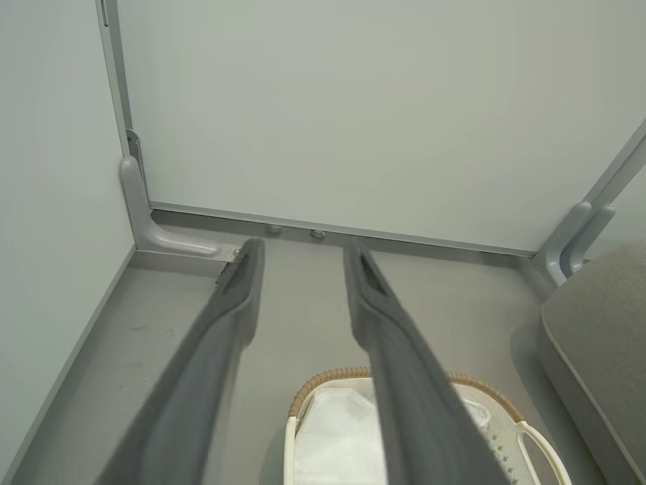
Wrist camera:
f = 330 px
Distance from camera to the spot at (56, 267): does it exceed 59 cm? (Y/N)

N

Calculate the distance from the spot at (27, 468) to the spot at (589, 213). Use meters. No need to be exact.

Looks like 1.10 m.

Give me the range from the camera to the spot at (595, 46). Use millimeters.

It's 541 mm away.

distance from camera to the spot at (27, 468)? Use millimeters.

Roughly 375 mm from the viewpoint.

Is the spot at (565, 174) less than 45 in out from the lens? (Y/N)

Y

